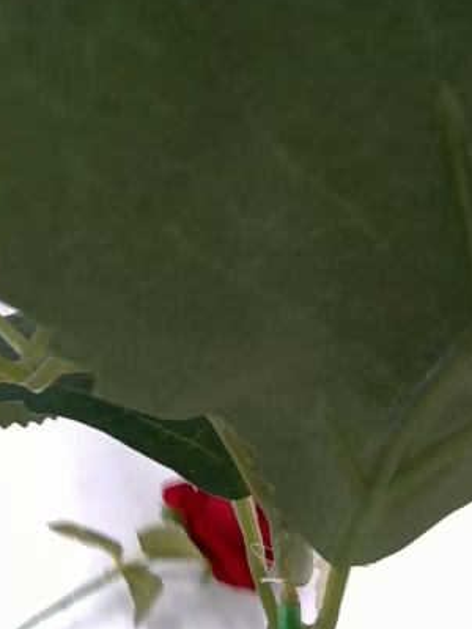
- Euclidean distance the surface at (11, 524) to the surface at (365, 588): 33.8 centimeters.
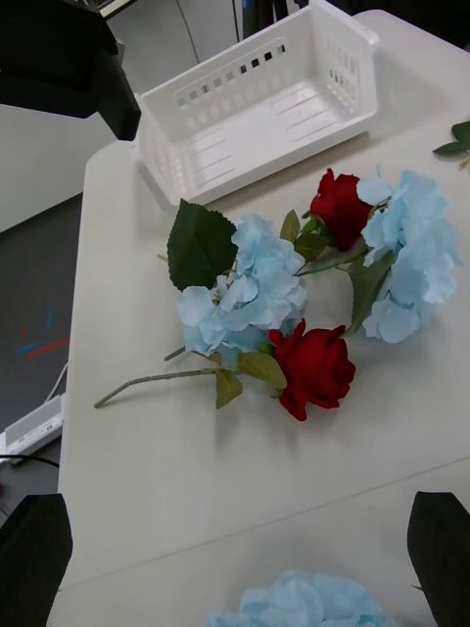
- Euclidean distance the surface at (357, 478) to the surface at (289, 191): 40.1 centimeters.
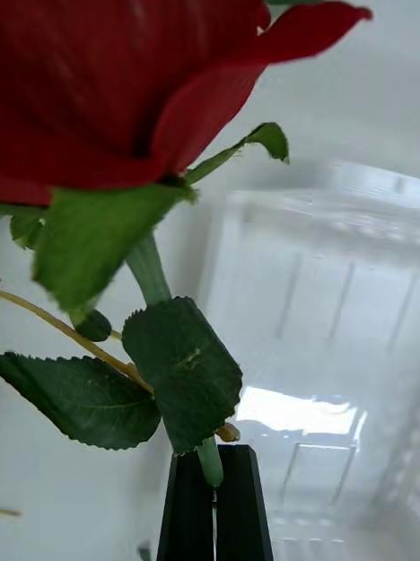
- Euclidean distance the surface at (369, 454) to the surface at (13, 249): 37.1 centimeters.
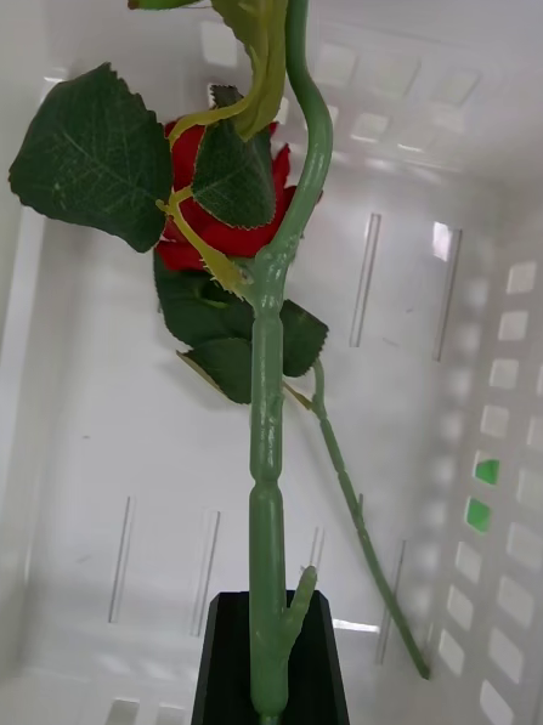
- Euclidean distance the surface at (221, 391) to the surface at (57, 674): 18.6 centimeters.
